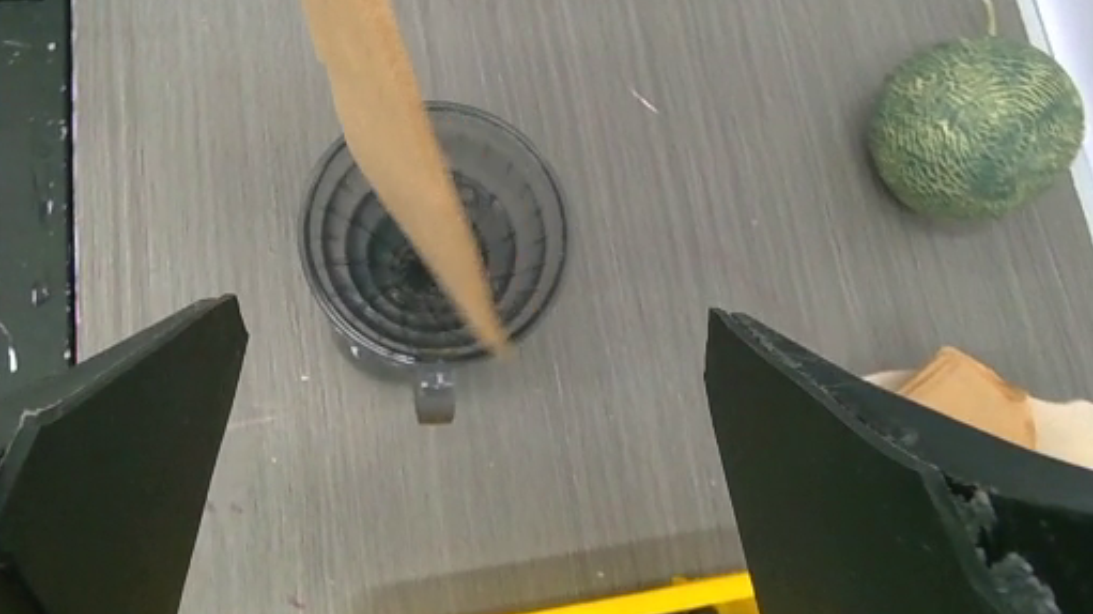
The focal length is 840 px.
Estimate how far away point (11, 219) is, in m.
0.496
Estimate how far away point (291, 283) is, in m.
0.513
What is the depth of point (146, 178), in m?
0.516
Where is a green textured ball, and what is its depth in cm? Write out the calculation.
Position in the image: (978, 120)
Opposite edges: (935, 45), (1015, 205)
Size in the image = sqrt((1015 - 935)**2 + (205 - 45)**2) = 179 px
Actual size ~ 11.1 cm
Depth = focal length * actual size / size in the image = 840 * 11.1 / 179 = 52.1 cm
